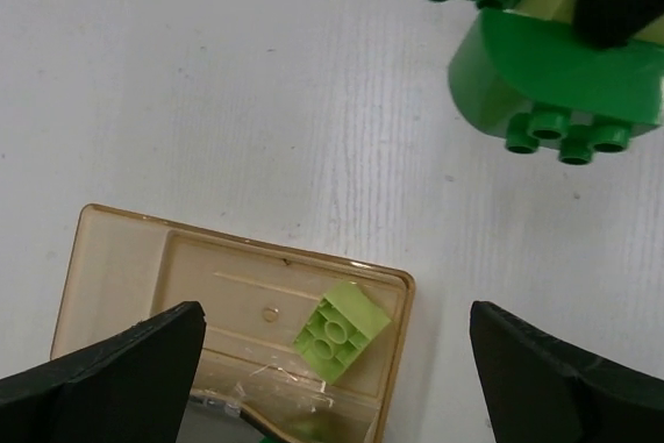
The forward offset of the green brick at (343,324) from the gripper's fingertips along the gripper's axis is 3.3 centimetres.
